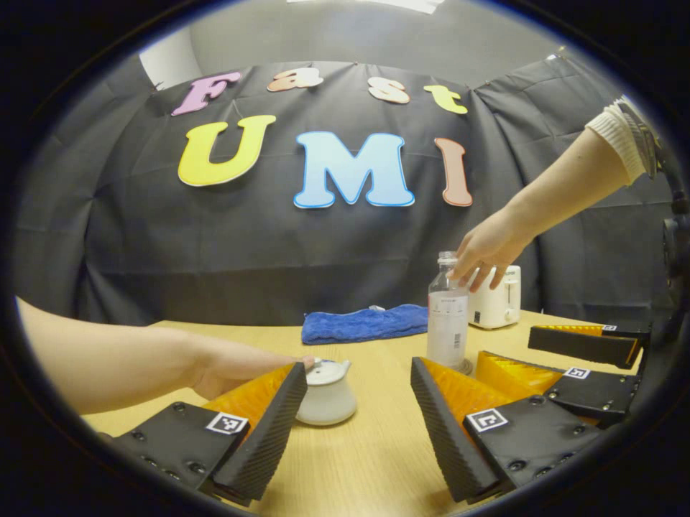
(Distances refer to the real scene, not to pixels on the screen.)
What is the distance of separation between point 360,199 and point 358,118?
406mm

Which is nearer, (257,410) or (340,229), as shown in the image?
(257,410)

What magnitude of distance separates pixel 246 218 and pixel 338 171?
1.121 ft

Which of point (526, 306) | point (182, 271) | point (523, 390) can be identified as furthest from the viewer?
point (526, 306)

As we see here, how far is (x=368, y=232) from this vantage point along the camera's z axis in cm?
72.4

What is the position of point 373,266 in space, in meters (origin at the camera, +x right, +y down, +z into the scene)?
(0.091, 0.030, 0.728)

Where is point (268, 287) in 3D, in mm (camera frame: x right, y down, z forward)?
(-236, 100, 674)

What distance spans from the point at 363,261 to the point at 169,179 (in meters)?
0.777

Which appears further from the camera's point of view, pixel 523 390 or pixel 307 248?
pixel 307 248

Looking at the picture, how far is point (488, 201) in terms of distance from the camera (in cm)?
81.1

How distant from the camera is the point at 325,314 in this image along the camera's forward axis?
69.3 centimetres

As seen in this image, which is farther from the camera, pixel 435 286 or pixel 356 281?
pixel 356 281

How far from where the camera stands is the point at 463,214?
2.592 feet

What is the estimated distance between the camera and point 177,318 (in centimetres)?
62.6

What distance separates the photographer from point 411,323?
1.844ft

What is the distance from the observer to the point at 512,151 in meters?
0.802

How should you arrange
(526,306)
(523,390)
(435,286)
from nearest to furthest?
(523,390)
(435,286)
(526,306)

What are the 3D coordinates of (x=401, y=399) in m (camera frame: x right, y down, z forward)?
(0.076, 0.218, 0.251)

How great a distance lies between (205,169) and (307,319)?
2.173 ft

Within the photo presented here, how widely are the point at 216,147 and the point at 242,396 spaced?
0.870 metres

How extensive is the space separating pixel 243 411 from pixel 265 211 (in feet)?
2.235

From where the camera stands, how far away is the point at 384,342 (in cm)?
51.3

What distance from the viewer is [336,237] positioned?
0.709m
